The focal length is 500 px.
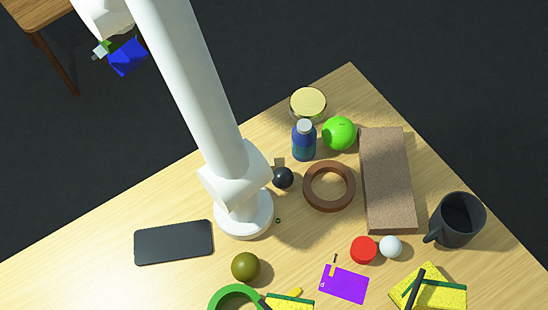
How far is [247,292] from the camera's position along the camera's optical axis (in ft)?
2.973

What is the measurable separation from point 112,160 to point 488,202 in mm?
1540

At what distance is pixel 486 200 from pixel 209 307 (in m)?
1.444

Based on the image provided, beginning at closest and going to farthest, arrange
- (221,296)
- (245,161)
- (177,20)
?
(177,20) → (245,161) → (221,296)

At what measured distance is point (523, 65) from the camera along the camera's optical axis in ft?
7.461

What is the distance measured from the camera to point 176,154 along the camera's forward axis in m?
2.135

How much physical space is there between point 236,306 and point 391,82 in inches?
61.73

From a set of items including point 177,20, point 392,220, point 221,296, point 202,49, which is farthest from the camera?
point 392,220

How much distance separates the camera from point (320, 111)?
109.4 cm

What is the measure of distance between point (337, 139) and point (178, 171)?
34.4 cm

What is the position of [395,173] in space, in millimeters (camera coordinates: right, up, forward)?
(244, -37, 1018)

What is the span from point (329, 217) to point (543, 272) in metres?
0.410

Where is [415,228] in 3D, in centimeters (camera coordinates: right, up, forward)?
(27.0, -14.0, 96.7)

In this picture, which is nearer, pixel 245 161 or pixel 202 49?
pixel 202 49

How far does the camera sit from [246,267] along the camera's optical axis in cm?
91.9

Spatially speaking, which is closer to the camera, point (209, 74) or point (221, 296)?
point (209, 74)

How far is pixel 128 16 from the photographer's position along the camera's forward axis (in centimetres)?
72.9

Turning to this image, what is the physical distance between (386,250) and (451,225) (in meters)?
0.153

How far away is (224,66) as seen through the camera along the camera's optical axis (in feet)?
7.683

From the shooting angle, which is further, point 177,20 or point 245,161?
point 245,161

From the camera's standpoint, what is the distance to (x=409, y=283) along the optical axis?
3.008 feet

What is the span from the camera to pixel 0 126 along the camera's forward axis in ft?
7.340

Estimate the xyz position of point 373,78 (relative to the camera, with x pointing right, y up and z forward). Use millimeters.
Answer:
(447, 345, 2275)
